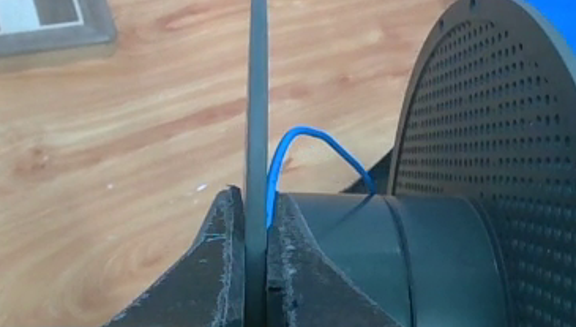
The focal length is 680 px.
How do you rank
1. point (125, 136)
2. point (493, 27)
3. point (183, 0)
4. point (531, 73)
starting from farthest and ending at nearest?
point (183, 0) > point (125, 136) > point (493, 27) > point (531, 73)

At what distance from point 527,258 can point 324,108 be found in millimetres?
455

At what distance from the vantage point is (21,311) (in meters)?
0.45

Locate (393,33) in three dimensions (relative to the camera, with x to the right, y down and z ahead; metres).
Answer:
(0.103, -0.126, 0.663)

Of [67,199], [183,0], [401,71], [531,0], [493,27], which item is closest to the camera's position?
[493,27]

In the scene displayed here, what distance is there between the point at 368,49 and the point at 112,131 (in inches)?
10.15

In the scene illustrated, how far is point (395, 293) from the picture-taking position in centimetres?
16.4

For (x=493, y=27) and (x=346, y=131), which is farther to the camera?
(x=346, y=131)

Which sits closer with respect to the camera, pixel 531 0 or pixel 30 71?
pixel 30 71

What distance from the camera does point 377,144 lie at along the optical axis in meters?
0.60

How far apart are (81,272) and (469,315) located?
36.5cm

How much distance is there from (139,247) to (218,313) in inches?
16.69

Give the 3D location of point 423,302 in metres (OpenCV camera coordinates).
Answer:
(0.032, 0.032, 0.163)

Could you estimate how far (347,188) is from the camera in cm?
53.6

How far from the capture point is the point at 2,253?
0.46 metres

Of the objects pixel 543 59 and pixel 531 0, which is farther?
pixel 531 0

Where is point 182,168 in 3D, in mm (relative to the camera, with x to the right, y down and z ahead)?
(-83, 3, 532)

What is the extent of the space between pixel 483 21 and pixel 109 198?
1.233 feet

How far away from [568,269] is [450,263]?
0.126ft

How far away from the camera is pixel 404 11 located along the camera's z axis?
681 millimetres

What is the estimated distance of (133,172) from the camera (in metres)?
0.52

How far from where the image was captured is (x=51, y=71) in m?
0.53

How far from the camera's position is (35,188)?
19.14 inches
